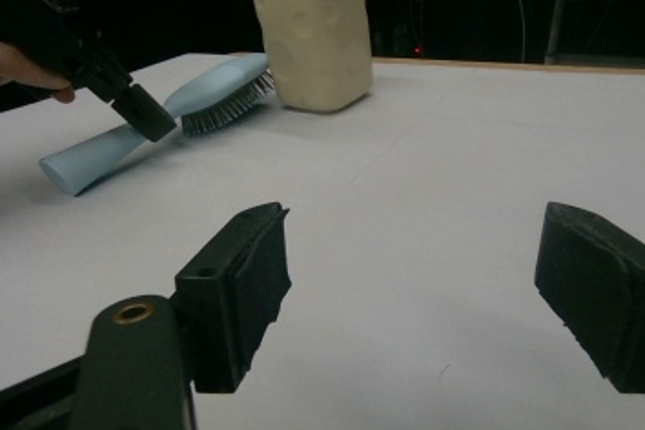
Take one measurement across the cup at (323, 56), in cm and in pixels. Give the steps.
Real size ≈ 9.5 cm
Endpoints: (268, 56), (370, 56)
Size in pixels = 370 − 268 = 102 px
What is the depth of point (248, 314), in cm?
7.6
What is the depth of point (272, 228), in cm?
8.8
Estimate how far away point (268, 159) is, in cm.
30.6
